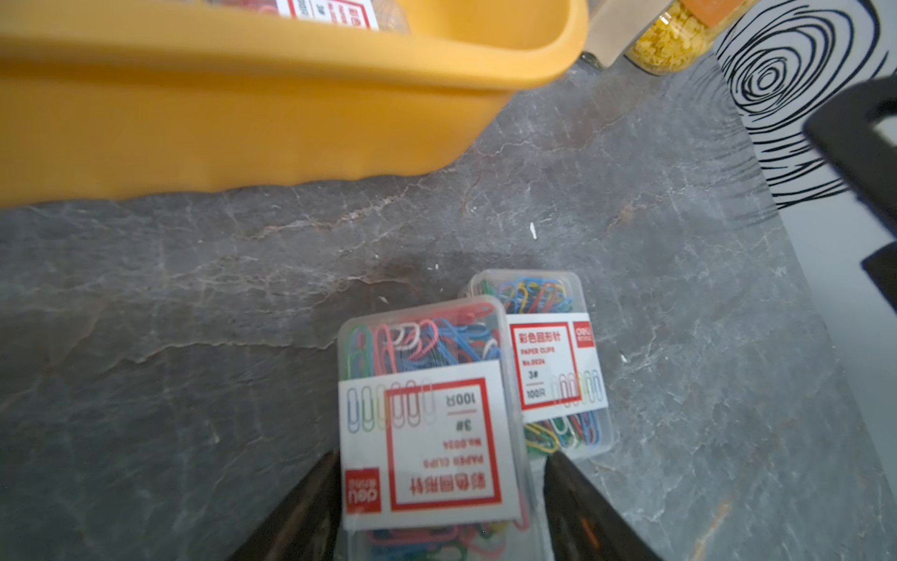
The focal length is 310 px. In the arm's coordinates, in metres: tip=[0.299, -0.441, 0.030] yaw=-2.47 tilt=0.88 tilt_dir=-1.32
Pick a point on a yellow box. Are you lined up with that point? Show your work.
Yellow box: at (157, 96)
Where the gripper would land if lowered vertically: (446, 461)
Gap right in the image: about -0.075 m
Gap up in the image: about 0.067 m
Image right, in the arm's axes = (cos(yaw), sin(yaw)) = (cos(-2.47), sin(-2.47)) = (-0.783, -0.622)
Image up, in the arm's axes = (-sin(yaw), cos(yaw)) = (0.622, -0.783)
Move = gap right * image right + gap up * image up = -0.075 * (-0.783, -0.622) + 0.067 * (0.622, -0.783) = (0.100, -0.006) m
New position = tip + move = (0.299, -0.441) + (0.100, -0.006) = (0.399, -0.447) m
Distance to move = sqrt(0.100^2 + (-0.006)^2) = 0.100 m
Lined up (within 0.02 m)? 0.100 >= 0.02, so no
